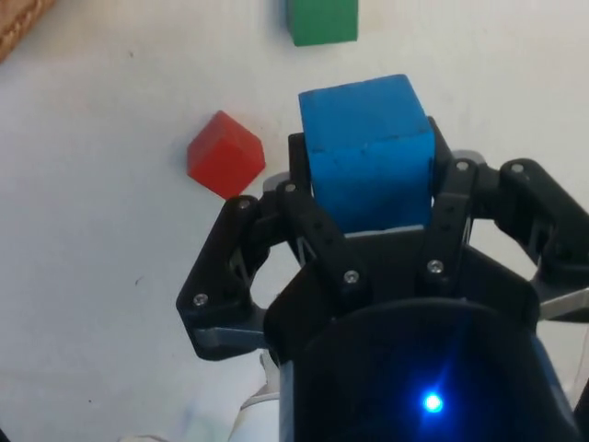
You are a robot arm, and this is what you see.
The depth of the wicker basket at 17,22 is 37.1 centimeters.
The width of the red cube at 225,154 is 6.5 centimeters.
